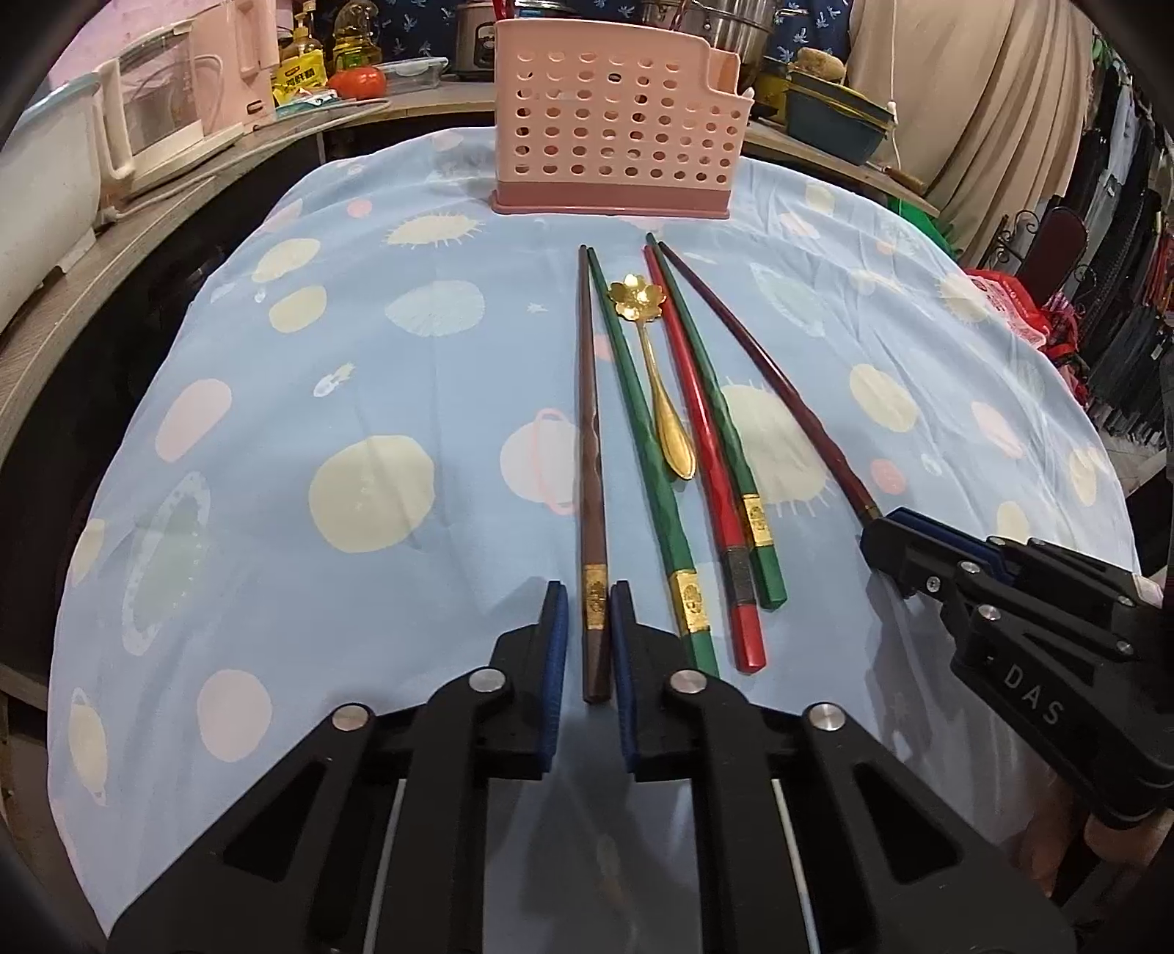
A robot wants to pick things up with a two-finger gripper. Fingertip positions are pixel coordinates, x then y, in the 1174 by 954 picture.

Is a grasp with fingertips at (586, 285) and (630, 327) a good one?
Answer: No

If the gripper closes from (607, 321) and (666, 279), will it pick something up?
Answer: Yes

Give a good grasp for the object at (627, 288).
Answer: [[613, 279], [658, 319]]

